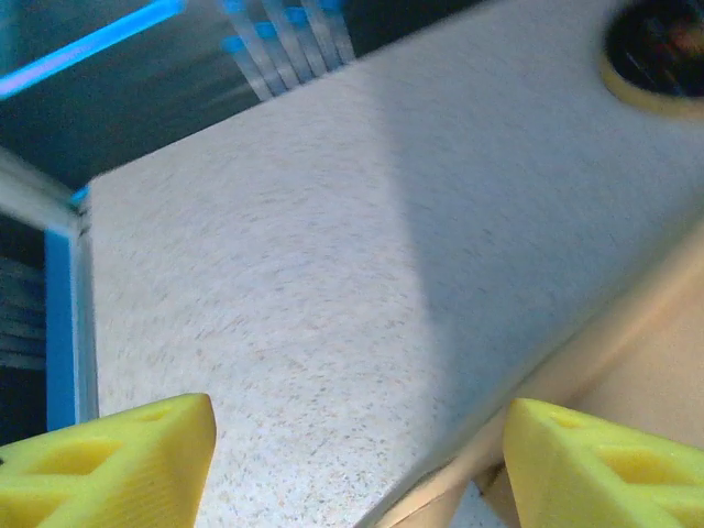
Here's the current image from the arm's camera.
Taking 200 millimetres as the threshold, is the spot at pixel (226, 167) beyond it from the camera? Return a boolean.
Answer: True
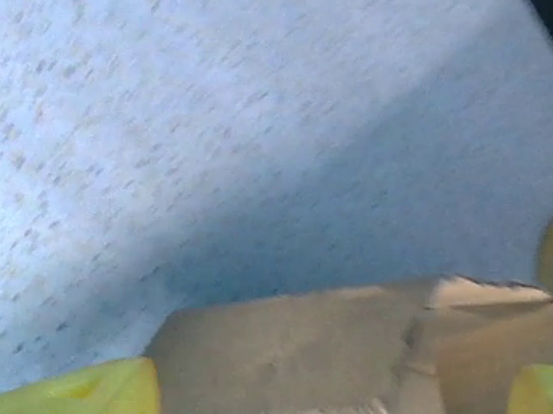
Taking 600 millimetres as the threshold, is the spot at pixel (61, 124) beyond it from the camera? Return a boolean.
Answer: False
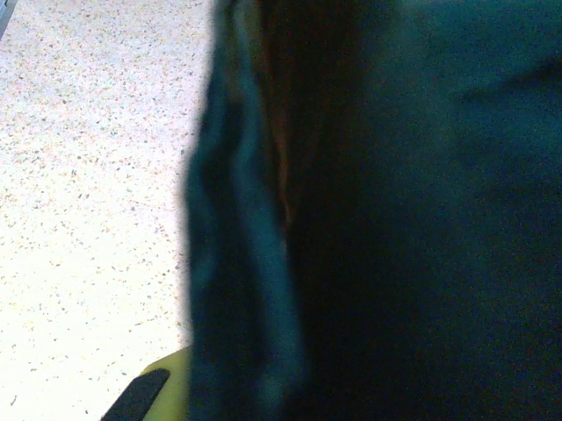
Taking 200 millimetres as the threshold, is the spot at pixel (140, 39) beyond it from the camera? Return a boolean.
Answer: True
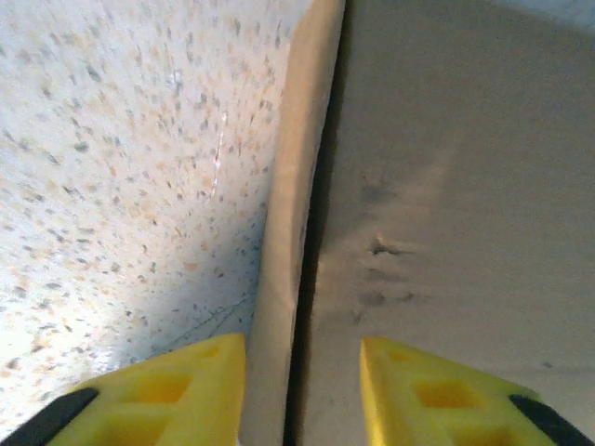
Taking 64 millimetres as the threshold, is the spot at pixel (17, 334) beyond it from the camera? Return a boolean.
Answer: True
